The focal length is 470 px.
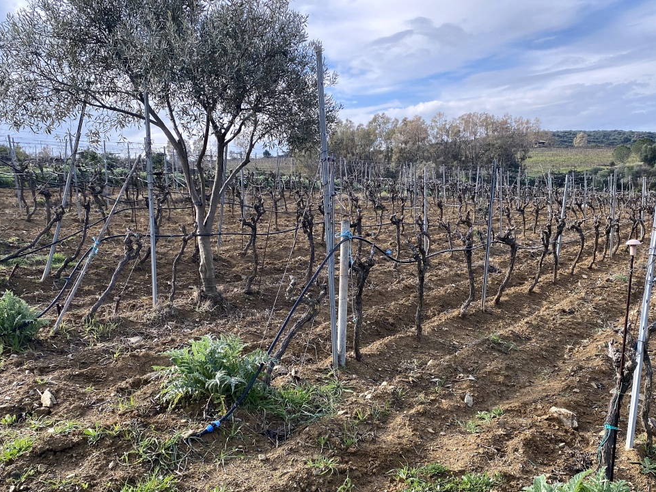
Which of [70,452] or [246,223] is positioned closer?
[70,452]

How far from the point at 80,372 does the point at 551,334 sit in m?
5.67

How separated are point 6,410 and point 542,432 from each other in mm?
4429

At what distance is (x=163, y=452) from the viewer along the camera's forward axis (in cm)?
349

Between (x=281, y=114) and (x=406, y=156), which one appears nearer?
(x=281, y=114)

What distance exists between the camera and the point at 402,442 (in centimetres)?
368

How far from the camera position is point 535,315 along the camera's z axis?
272 inches

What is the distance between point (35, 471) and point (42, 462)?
0.11 meters

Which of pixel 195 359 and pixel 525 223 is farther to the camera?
pixel 525 223

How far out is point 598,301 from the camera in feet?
24.7

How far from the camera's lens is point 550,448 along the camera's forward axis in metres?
3.51

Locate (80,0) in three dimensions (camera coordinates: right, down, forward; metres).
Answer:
(-3.16, -3.16, 6.30)

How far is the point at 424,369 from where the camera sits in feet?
16.7

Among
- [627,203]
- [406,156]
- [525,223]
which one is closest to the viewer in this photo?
[525,223]

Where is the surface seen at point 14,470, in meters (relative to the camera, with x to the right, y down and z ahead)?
(-2.11, 1.52, 3.35)

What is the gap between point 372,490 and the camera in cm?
322

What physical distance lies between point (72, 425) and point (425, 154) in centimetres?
5009

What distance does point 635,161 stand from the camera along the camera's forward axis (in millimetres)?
57883

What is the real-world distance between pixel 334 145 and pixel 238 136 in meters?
27.3

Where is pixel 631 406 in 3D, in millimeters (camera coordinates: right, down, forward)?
(2324, 1228, 3369)

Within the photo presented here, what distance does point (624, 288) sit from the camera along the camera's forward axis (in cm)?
824

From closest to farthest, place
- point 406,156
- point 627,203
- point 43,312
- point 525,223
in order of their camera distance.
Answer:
point 43,312 < point 525,223 < point 627,203 < point 406,156

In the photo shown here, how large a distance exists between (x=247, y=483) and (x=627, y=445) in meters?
2.88
